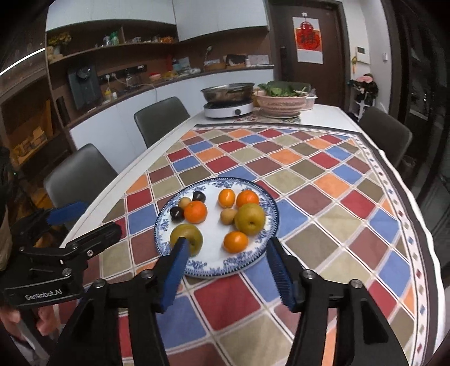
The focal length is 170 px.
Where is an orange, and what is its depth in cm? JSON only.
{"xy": [235, 240], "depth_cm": 23.3}
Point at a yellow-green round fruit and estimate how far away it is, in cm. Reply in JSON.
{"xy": [189, 231], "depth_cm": 23.4}
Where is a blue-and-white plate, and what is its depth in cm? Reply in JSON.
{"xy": [213, 261], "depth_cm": 23.3}
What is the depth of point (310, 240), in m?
0.24
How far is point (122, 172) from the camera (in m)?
0.51
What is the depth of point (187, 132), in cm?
68.5
